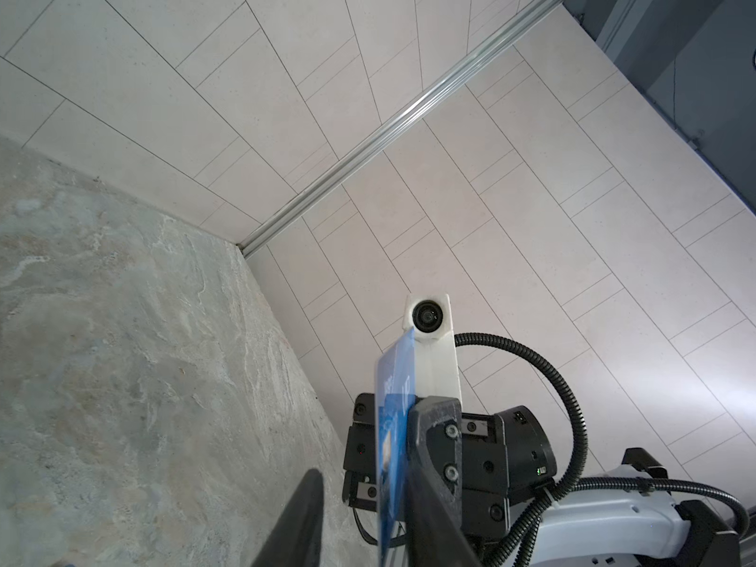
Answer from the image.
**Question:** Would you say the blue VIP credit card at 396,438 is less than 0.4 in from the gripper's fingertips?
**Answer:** No.

